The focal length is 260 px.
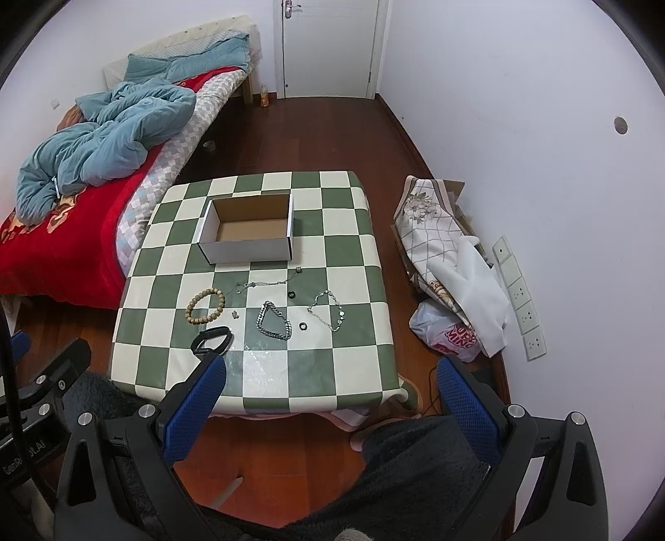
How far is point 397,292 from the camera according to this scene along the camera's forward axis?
3.257 ft

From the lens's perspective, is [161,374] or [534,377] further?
[534,377]

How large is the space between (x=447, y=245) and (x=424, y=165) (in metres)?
0.787

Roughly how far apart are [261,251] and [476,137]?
38.81 inches

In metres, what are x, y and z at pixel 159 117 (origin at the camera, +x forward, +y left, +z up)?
(0.543, 0.539, 0.519)

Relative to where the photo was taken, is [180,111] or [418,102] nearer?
[180,111]

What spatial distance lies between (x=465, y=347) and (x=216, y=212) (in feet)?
2.652

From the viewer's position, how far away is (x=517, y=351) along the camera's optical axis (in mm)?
696

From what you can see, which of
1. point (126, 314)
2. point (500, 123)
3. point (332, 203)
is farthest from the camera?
point (500, 123)

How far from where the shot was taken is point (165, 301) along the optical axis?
1.453ft

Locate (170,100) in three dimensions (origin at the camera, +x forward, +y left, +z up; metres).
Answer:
(0.707, 0.673, 0.763)

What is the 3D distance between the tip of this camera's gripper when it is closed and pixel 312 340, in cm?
30.7

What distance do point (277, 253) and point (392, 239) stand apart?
29.94 inches

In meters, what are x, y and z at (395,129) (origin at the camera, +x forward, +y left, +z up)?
(1.689, -0.505, 1.191)

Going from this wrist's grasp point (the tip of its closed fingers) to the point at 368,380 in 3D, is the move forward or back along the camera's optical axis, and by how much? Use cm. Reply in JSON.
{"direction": "forward", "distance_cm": 26.9}

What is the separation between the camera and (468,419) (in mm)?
75

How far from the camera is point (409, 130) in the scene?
1.486 meters

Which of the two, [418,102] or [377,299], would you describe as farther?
[418,102]

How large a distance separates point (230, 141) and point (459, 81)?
4.900 ft

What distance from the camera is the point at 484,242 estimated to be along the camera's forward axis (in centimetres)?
88.6

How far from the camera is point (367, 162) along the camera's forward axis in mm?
1422

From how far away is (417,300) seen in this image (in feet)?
3.204

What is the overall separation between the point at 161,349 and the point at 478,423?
1.636ft

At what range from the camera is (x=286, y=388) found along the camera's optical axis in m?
0.385

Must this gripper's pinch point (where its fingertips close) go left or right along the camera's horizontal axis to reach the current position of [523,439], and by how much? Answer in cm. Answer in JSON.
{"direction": "right", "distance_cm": 5.4}

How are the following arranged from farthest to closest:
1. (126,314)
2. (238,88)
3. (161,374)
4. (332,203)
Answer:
(238,88) → (332,203) → (126,314) → (161,374)

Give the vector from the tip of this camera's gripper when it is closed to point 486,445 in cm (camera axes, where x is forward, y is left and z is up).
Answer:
(-7.0, -5.0, -1.6)
